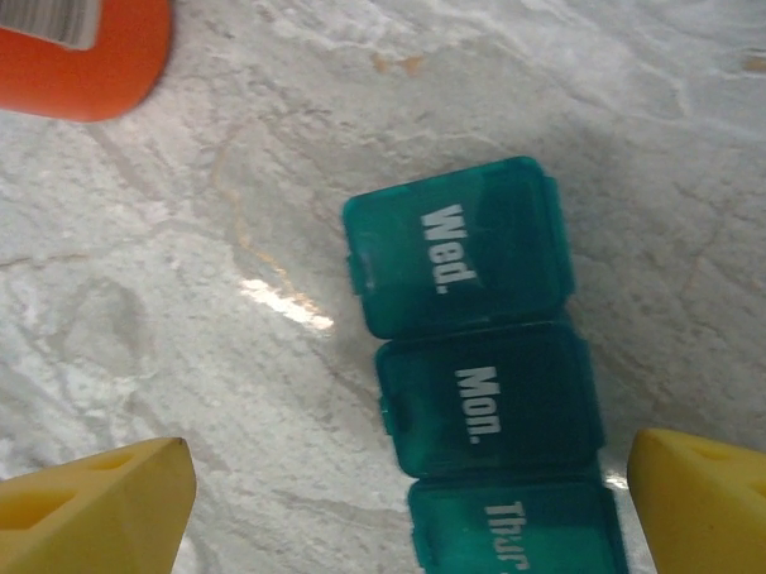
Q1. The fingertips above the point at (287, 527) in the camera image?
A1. Yep.

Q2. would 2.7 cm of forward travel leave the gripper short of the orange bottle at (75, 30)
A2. Yep.

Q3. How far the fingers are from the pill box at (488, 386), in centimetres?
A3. 2.0 cm.

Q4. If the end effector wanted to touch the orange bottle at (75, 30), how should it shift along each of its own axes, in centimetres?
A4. Left: 6.9 cm; up: 7.4 cm; forward: 4.2 cm.

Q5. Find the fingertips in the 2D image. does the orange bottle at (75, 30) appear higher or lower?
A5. Higher.

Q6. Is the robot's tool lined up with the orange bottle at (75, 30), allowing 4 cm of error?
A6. Nope.

